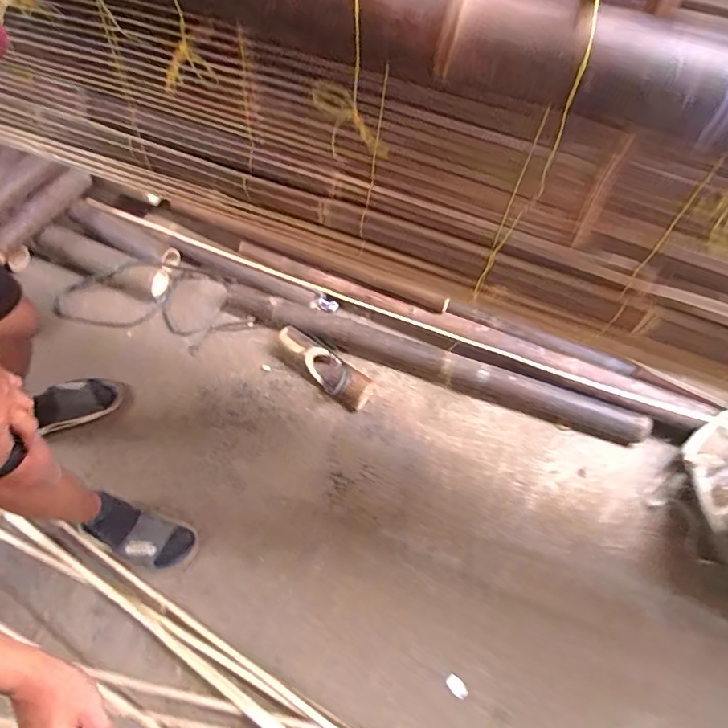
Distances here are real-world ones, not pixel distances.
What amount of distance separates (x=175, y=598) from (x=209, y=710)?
215 mm

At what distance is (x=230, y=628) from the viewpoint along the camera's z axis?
994 millimetres

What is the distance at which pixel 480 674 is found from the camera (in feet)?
3.22

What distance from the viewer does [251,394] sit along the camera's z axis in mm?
1272

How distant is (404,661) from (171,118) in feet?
3.47

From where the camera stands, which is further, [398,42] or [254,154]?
[254,154]

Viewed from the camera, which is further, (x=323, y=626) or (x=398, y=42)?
(x=323, y=626)

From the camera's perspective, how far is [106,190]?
1464mm

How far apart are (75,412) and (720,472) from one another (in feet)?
4.74

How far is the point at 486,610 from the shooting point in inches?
40.37

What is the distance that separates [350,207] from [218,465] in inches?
29.38

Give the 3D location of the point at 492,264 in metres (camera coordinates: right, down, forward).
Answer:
(0.175, -0.136, 0.676)

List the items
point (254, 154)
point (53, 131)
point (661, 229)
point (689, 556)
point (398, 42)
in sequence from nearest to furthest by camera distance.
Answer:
point (398, 42) < point (661, 229) < point (254, 154) < point (53, 131) < point (689, 556)

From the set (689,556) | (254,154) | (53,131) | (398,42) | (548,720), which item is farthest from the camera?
(689,556)

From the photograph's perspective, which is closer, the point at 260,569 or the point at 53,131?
the point at 53,131

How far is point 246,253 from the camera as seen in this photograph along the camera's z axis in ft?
4.60

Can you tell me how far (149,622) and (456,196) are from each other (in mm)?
989

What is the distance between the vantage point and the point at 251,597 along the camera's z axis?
103.0 centimetres

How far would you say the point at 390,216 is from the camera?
0.70 metres

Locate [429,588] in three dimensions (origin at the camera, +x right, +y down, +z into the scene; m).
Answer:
(0.140, 0.480, 1.059)

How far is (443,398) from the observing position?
1278mm

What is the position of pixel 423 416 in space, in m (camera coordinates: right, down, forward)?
(0.151, 0.133, 1.253)

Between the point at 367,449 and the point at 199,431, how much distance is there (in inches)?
16.27
